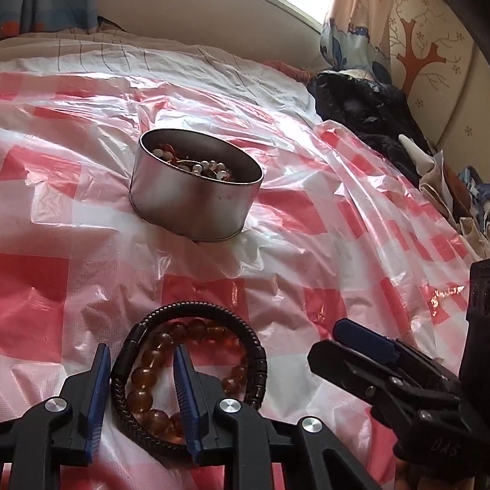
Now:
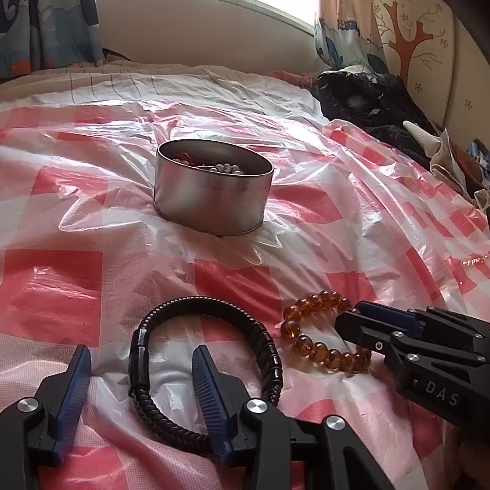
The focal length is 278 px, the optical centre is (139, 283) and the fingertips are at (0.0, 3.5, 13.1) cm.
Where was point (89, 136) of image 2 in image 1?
[67, 114]
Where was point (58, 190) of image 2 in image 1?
[26, 177]
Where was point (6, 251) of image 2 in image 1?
out of view
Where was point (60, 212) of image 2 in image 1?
[28, 203]
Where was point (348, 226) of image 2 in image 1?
[331, 240]
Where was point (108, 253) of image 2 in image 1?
[75, 260]
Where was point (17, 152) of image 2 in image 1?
out of view
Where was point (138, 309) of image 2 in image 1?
[101, 325]
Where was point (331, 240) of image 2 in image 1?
[314, 252]
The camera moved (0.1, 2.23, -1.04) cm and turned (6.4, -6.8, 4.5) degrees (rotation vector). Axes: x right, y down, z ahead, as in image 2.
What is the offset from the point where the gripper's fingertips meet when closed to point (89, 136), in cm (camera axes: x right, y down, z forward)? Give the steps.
Match in image 1: (67, 114)
Lens distortion: too large to triangulate
Depth by eye ≈ 25.5 cm
Right of the camera ≈ -5.2 cm
Down from the camera ≈ -15.2 cm
From the fingertips = (right, down, depth) − fingertips = (-5.2, -15.2, 25.5) − (0.0, 3.5, 13.1) = (-5.2, -18.7, 12.4) cm
Between the fingers? no
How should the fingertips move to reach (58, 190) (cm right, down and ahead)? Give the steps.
Match in image 1: (26, 177)
Lens distortion: too large to triangulate
Depth by eye ≈ 18.5 cm
Right of the camera ≈ -5.8 cm
Down from the camera ≈ -6.6 cm
From the fingertips = (right, down, depth) − fingertips = (-5.8, -6.6, 18.5) − (0.0, 3.5, 13.1) = (-5.8, -10.1, 5.4) cm
Between the fingers? no
